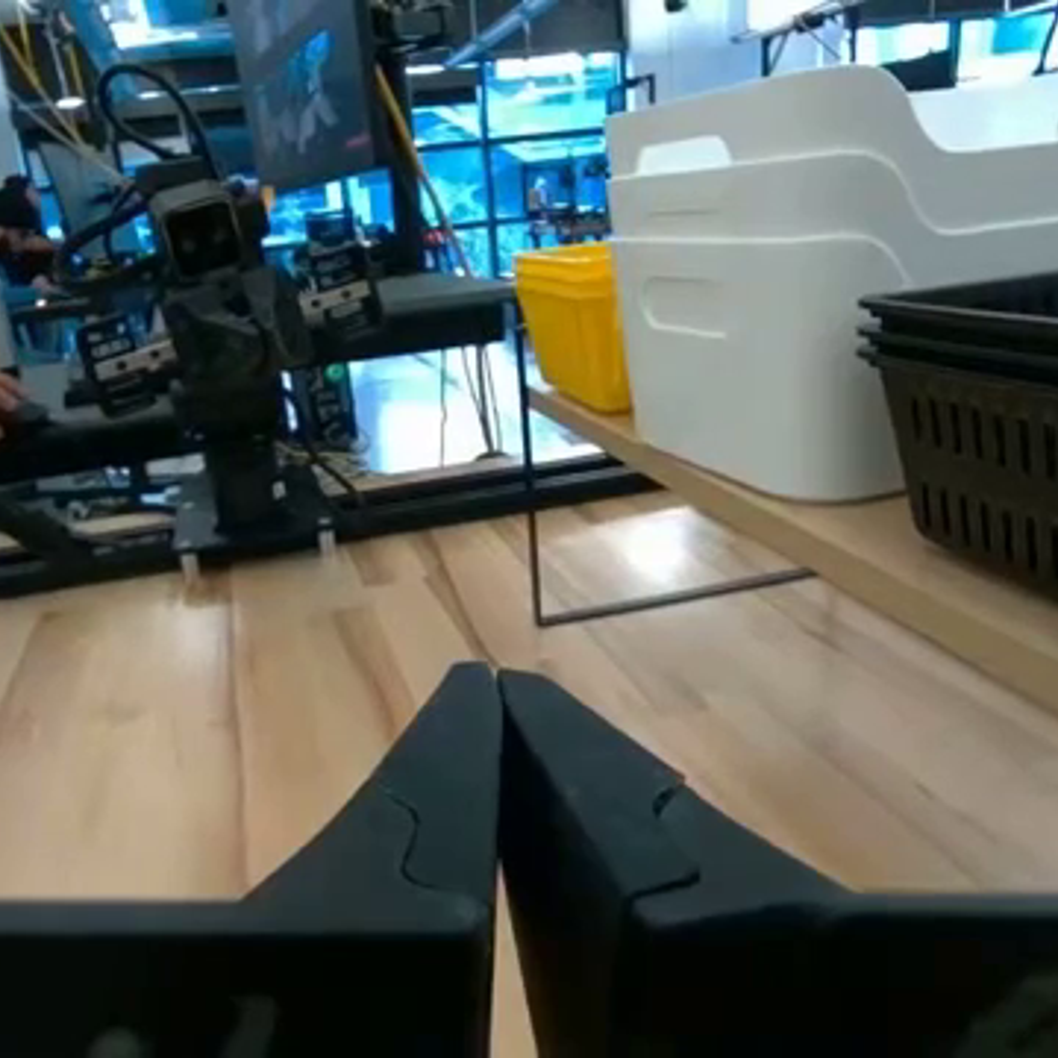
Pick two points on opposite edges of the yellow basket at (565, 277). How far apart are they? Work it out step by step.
True span: about 7.7 cm
Edge pixels: (560, 247), (583, 404)
Span in pixels = sqrt((583 - 560)^2 + (404 - 247)^2) = 159 px
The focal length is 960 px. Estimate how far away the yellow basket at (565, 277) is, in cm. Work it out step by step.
Depth = focal length * true span / span in pixels = 960 * 7.7 / 159 = 46.5 cm
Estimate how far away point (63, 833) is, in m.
0.418
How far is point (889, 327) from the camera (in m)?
0.241
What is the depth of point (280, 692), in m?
0.525
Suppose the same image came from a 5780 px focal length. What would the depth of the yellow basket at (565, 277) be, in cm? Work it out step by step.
Depth = focal length * true span / span in pixels = 5780 * 7.7 / 159 = 279.9 cm
